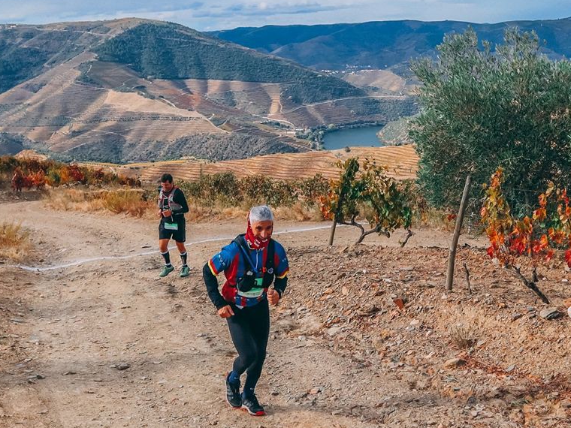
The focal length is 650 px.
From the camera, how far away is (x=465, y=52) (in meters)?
16.5

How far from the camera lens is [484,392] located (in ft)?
21.0

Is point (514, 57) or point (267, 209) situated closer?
point (267, 209)

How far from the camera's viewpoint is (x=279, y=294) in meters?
6.07

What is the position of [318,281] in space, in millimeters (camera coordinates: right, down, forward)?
(567, 1140, 10988)

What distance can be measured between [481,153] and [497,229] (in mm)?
5905

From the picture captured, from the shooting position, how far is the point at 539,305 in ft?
27.4

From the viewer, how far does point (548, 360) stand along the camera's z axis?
22.7ft

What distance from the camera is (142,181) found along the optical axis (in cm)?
3859

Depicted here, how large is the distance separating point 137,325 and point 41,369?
6.05 ft

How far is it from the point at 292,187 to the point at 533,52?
12360 millimetres

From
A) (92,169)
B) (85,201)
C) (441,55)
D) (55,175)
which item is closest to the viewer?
(441,55)

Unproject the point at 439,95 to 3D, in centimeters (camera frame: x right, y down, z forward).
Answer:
(366, -281, 1535)

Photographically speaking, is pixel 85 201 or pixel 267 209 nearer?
pixel 267 209

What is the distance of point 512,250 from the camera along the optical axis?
9197 mm

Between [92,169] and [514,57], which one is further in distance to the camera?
[92,169]

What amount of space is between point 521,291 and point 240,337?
5.45 m

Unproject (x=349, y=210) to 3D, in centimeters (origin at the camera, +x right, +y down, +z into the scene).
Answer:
(145, -8, 1463)

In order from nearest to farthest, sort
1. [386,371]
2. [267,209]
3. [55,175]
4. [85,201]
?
[267,209] → [386,371] → [85,201] → [55,175]

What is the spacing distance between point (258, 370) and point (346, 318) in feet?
10.3

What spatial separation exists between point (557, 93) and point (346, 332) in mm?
8630

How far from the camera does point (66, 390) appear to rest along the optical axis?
7092 millimetres

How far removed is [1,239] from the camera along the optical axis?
15.8 meters
